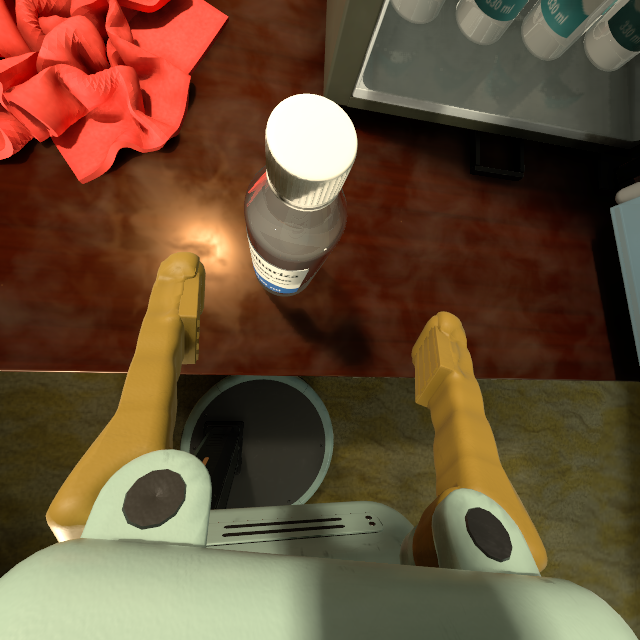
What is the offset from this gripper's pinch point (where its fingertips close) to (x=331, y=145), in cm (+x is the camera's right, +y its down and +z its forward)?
(0.5, -5.8, -3.1)

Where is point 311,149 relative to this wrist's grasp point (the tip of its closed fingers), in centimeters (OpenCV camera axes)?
(-0.2, -5.6, -3.3)

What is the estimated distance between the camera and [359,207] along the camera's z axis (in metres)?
0.31

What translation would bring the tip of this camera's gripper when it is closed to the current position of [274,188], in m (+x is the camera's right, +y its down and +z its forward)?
(-0.018, -0.050, -0.015)

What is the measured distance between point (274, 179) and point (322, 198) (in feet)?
0.07

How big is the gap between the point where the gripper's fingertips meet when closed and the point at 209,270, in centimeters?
18.3

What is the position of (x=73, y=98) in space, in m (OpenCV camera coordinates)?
(-0.214, -0.192, 0.252)

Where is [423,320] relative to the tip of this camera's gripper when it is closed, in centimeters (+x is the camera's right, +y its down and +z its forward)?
(11.3, 0.5, 17.8)

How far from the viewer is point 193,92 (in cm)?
28.8

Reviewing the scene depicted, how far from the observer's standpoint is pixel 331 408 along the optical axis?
3.438 feet

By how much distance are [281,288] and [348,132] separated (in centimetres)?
14.8

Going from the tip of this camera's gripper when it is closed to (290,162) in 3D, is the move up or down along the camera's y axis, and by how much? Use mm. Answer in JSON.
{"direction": "up", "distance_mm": 50}

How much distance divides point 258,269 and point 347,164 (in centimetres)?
12.9

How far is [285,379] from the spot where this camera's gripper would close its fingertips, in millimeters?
723

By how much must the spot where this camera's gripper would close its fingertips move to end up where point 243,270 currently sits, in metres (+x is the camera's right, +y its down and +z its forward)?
(-0.074, -0.044, 0.148)

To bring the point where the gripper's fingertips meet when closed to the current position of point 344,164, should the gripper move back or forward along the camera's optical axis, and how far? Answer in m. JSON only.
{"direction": "back", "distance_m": 0.031}

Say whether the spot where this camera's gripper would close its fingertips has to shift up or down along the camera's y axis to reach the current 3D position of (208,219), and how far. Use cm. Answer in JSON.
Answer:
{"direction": "up", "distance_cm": 9.3}

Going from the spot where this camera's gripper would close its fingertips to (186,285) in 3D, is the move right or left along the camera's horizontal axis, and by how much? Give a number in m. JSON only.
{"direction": "left", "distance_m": 0.048}

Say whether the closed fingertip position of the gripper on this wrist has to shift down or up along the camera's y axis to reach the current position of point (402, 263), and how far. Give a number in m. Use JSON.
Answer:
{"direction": "up", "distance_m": 0.056}

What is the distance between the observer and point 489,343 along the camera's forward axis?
0.33 metres
